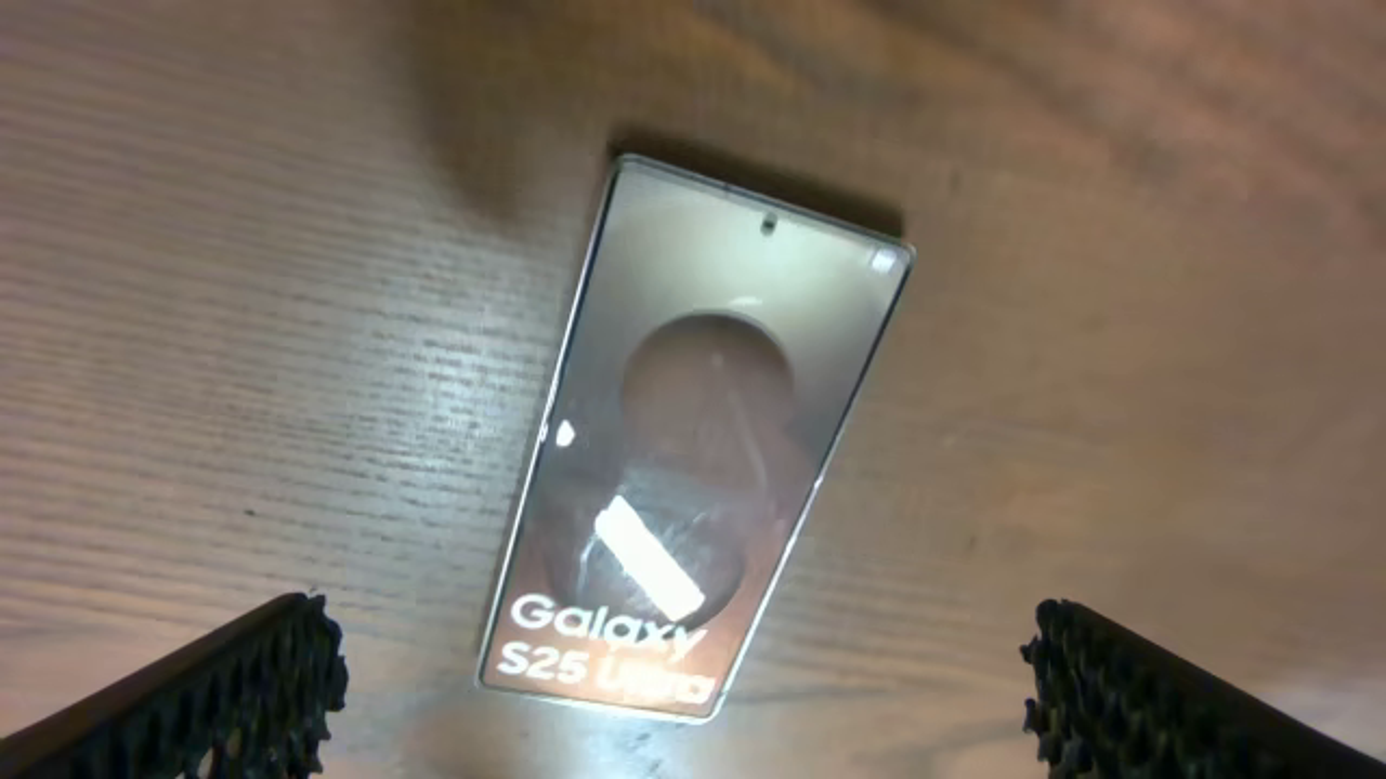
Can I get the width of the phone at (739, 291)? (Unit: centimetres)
8.1 centimetres
